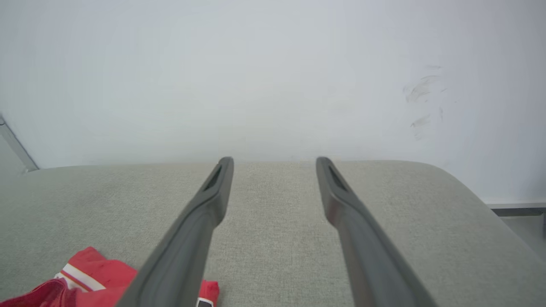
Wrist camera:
What depth does the camera see the surface at (59,68) at?
A: 36.2cm B: 58.6cm
Answer: B: 58.6cm
What depth does the camera see the surface at (184,269) at?
A: 12.5cm B: 5.9cm
Answer: B: 5.9cm
What depth does the camera see the surface at (186,248) at?
A: 6.3cm B: 9.5cm
Answer: A: 6.3cm
What depth does the camera see the surface at (78,142) at?
A: 47.9cm B: 71.1cm
Answer: B: 71.1cm
What depth does the camera see the surface at (381,27) at?
A: 46.5cm B: 28.4cm
Answer: A: 46.5cm
